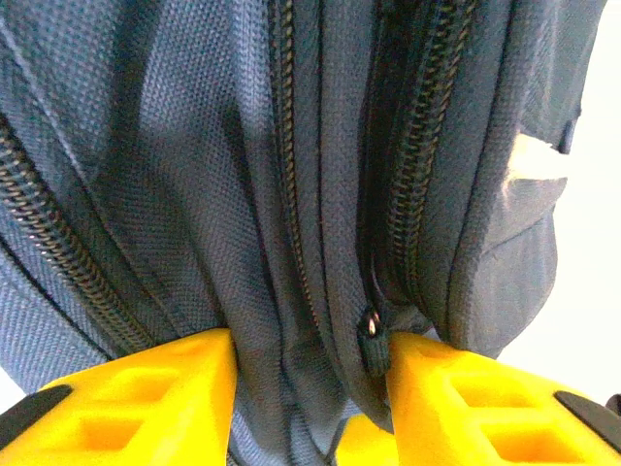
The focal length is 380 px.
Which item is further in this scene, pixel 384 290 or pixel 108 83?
pixel 384 290

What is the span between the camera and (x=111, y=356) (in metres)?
0.082

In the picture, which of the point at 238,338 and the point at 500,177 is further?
the point at 238,338

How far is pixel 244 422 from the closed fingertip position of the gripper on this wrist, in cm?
2.6

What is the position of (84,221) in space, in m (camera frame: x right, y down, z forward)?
(-0.041, -0.002, 0.069)

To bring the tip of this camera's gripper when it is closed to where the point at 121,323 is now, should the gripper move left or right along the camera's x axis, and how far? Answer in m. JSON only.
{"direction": "left", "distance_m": 0.040}

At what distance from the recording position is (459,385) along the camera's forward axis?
69 millimetres

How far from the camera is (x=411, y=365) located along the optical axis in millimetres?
75

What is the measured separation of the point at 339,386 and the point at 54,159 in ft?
0.260

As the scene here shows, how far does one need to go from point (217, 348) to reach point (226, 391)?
0.038 feet

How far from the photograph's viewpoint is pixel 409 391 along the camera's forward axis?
0.074 meters

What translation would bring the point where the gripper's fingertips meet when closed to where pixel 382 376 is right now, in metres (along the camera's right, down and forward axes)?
(0.016, 0.003, -0.009)

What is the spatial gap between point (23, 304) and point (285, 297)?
51mm

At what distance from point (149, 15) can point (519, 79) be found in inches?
2.30

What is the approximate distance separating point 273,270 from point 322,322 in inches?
0.60

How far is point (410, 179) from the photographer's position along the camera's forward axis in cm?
6.6

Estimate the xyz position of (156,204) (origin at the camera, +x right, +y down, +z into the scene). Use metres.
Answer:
(-0.030, -0.005, 0.075)

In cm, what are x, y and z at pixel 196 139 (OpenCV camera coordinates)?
(-2.0, -1.7, 6.9)

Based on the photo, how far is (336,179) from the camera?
0.066 meters

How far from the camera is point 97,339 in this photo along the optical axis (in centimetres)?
7.9

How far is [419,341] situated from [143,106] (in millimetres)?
72

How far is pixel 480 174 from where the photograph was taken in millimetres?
61

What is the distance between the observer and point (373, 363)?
3.10 inches
